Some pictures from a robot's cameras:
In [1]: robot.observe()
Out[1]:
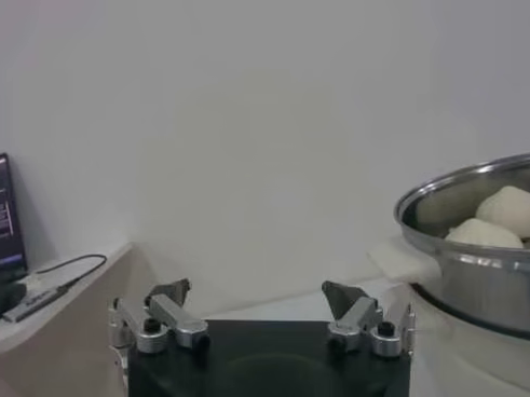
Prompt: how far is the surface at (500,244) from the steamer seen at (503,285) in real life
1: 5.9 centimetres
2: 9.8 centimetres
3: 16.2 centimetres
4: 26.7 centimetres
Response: 2

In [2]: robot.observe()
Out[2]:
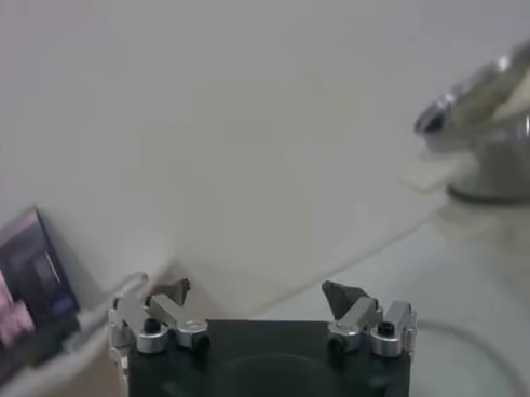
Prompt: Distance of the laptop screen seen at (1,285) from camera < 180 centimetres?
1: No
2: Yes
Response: 2

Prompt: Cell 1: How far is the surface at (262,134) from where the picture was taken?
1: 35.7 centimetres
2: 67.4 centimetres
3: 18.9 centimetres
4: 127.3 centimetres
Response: 2

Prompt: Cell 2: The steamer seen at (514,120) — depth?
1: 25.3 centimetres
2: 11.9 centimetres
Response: 1

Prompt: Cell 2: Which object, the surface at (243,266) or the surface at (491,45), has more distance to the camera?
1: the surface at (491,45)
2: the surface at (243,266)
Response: 2

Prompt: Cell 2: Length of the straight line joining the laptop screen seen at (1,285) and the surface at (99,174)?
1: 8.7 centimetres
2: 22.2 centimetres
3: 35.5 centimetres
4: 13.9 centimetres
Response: 3

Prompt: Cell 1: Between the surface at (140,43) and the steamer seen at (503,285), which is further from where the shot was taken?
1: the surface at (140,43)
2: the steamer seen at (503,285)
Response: 1

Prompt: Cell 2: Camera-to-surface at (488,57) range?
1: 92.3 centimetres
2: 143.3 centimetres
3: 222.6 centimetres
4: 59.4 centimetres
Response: 4

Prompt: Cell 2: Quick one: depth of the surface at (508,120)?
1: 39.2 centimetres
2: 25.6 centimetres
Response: 2

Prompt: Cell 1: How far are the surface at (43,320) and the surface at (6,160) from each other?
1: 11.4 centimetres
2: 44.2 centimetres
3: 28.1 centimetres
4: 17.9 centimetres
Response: 2

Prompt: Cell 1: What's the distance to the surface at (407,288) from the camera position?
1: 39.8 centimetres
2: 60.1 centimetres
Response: 1

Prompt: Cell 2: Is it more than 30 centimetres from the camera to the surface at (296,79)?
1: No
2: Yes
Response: 2

